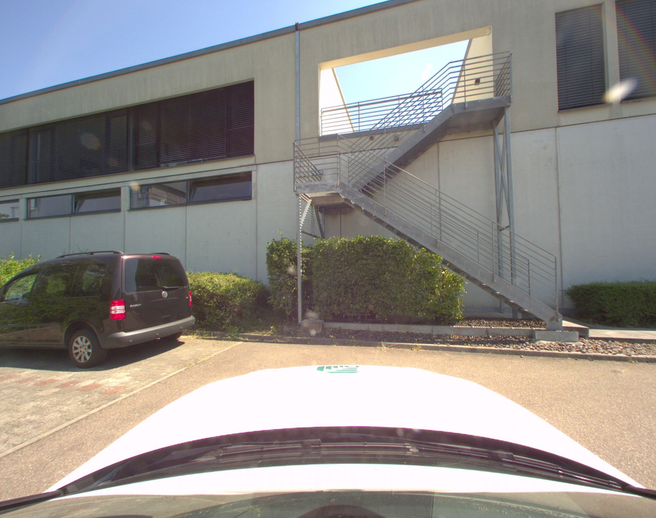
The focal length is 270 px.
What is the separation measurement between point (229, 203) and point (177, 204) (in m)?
2.26

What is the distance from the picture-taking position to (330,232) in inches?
328

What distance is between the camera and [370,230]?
7997 millimetres

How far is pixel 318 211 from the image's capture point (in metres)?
7.83

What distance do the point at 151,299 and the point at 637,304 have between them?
941 centimetres

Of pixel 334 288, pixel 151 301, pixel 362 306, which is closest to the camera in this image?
pixel 151 301

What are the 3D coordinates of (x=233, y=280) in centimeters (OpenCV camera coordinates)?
(-241, 55, 682)

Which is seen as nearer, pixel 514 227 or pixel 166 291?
pixel 166 291

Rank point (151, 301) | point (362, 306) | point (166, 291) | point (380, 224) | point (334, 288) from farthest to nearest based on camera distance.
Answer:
point (380, 224)
point (334, 288)
point (362, 306)
point (166, 291)
point (151, 301)

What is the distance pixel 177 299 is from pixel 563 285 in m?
9.03

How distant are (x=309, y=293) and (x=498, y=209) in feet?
17.9

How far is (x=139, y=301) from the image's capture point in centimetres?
453

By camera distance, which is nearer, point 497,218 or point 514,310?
point 514,310

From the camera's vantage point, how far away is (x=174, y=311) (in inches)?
202

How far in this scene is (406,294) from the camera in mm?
5849

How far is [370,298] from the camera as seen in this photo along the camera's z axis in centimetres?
564

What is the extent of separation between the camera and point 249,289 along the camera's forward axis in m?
6.90

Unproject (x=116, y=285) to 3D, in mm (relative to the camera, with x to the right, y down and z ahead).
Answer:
(-3436, 430, 4407)

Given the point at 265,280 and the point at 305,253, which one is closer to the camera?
the point at 305,253

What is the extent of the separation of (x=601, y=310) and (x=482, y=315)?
7.56 feet

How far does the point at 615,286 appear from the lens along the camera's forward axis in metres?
5.36

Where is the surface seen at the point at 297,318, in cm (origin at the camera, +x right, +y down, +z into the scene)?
(-77, 148, 665)

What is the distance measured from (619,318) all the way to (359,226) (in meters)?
6.22
